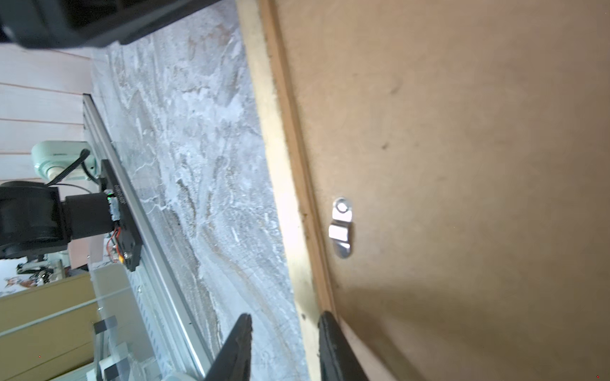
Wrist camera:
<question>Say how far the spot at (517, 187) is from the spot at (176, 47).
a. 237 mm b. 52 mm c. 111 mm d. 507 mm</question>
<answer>a.</answer>
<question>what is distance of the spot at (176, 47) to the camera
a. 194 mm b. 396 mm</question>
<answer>a.</answer>
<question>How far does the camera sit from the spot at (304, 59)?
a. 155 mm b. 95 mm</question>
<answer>b.</answer>
